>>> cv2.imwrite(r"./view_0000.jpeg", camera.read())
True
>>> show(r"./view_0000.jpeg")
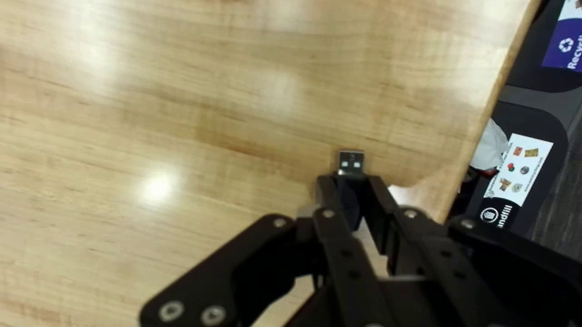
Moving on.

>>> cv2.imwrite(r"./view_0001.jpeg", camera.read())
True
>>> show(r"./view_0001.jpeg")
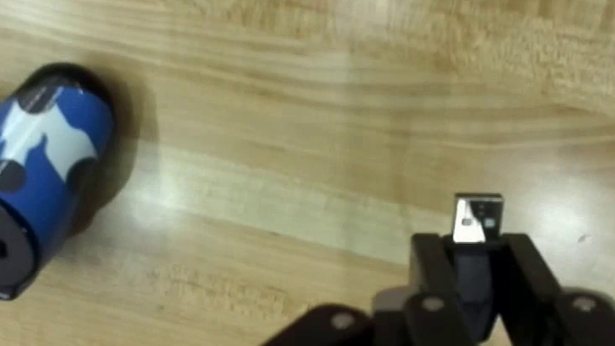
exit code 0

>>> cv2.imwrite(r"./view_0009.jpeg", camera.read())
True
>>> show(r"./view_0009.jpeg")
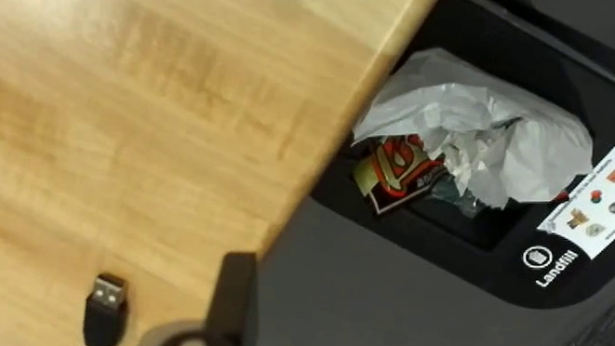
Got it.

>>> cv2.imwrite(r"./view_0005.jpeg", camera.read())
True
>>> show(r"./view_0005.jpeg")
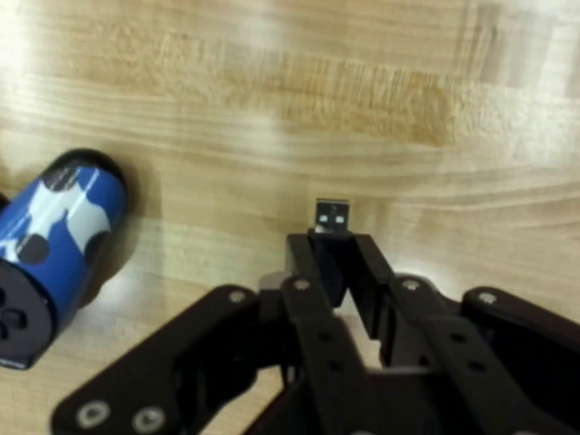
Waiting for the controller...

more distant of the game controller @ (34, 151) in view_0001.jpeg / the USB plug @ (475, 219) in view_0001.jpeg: the game controller
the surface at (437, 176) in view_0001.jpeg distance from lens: 23 centimetres
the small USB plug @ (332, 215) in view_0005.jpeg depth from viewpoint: 17 centimetres
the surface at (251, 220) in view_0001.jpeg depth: 26 centimetres
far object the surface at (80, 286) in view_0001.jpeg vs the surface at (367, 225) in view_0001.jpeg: the surface at (80, 286) in view_0001.jpeg
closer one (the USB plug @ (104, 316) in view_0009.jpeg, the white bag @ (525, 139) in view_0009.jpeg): the USB plug
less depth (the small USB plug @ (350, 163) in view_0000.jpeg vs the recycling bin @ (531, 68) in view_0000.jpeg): the small USB plug
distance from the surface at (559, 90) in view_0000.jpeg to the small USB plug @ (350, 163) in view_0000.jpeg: 62 centimetres
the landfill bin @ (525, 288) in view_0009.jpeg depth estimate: 81 centimetres
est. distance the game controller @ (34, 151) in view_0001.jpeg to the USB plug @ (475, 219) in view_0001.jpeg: 15 centimetres
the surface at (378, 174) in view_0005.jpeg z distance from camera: 19 centimetres
